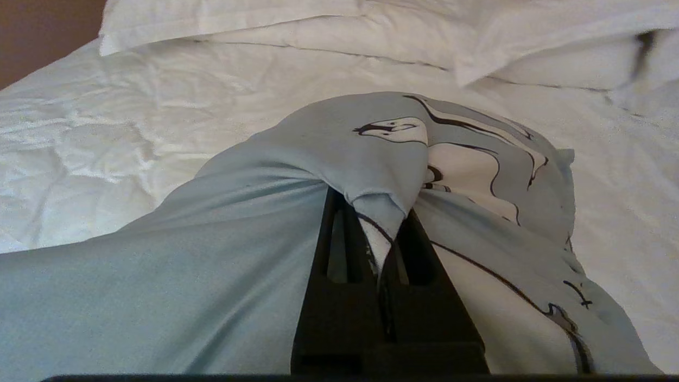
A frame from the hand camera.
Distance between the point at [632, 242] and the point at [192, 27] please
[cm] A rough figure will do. ~120 centimetres
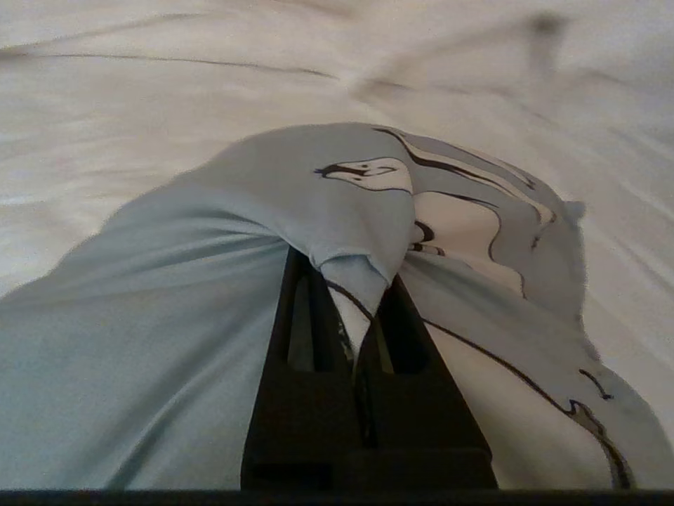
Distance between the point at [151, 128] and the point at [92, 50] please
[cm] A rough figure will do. ~36 centimetres
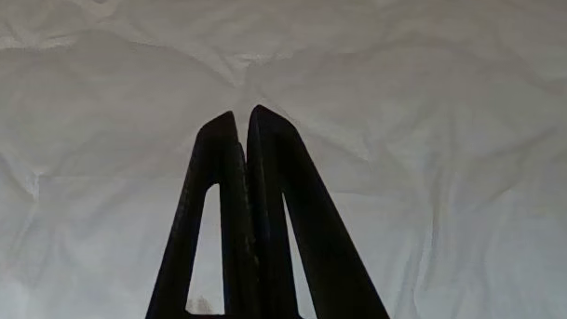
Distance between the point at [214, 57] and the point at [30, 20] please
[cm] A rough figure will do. ~21 centimetres
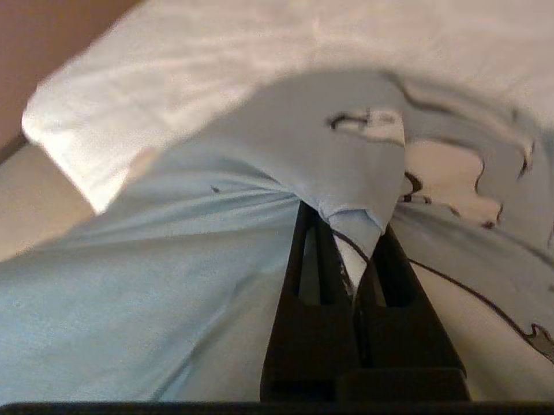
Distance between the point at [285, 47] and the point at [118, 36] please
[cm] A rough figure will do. ~33 centimetres
